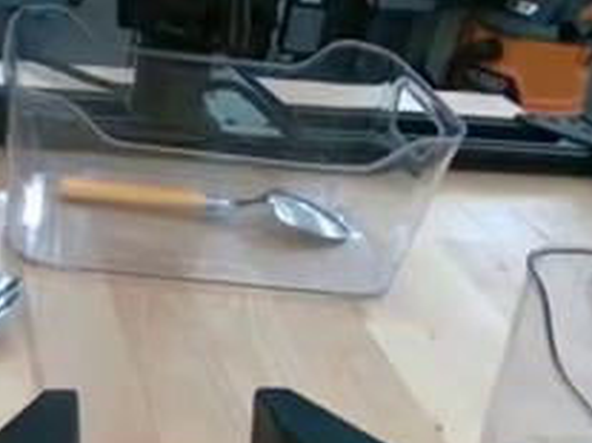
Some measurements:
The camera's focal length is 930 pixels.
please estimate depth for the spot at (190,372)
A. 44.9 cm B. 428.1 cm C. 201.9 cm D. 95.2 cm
A. 44.9 cm
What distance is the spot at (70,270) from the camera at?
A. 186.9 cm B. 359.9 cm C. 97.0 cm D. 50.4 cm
D. 50.4 cm
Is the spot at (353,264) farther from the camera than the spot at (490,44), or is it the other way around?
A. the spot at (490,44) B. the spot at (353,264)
A. the spot at (490,44)
